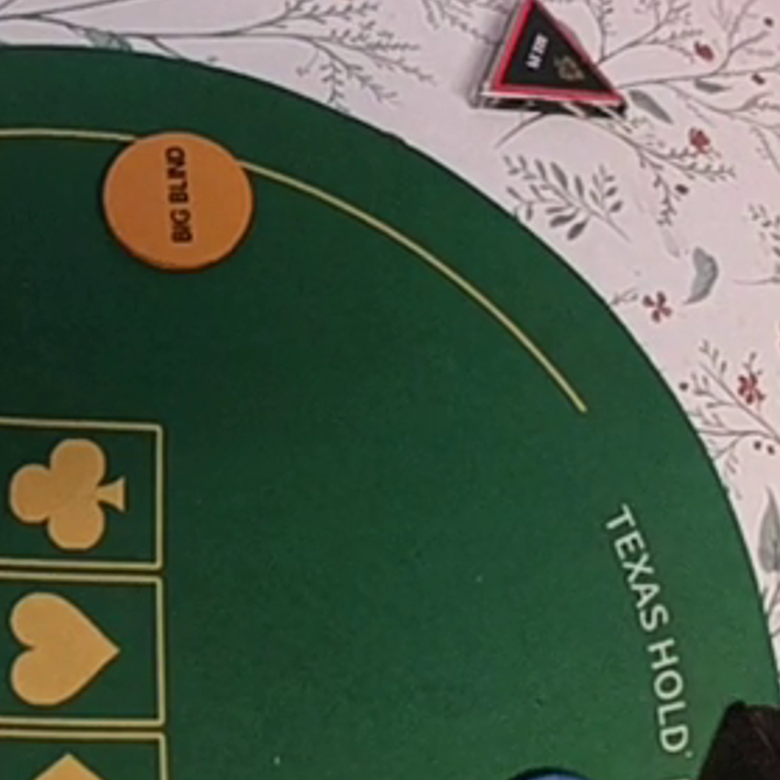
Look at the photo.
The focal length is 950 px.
| width of the orange disc in scene | 4.8 cm |
| which farther the orange disc or the dark red-edged triangular marker | The dark red-edged triangular marker |
